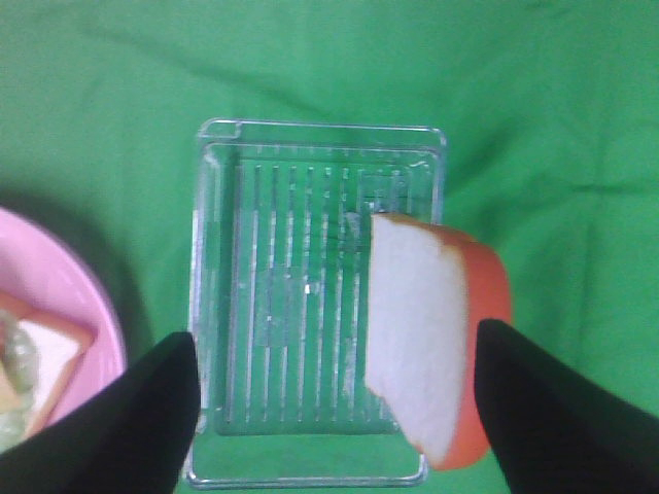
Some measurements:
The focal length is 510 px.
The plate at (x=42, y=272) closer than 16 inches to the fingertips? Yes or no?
yes
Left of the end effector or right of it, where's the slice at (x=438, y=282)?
right
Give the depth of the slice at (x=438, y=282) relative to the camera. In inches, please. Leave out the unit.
9
